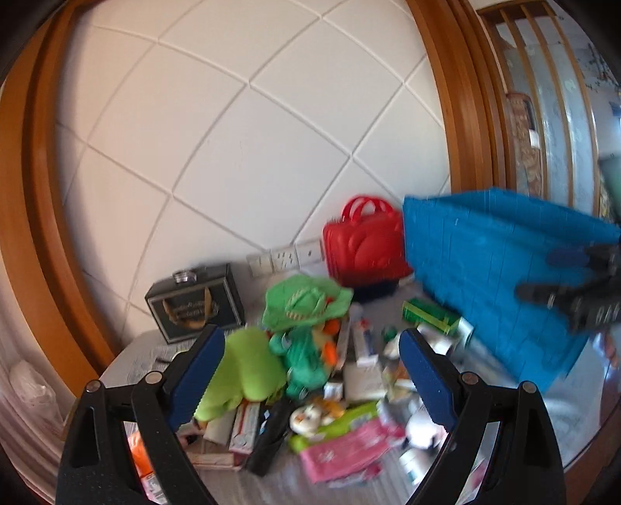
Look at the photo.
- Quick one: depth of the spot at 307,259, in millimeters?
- about 807 mm
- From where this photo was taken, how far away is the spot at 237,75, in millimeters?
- about 551 mm
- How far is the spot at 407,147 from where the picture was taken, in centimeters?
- about 78.2 cm
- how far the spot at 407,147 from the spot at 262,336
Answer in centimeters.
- about 82.5 cm
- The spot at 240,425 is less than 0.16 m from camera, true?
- no
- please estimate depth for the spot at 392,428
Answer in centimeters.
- about 30.9 cm
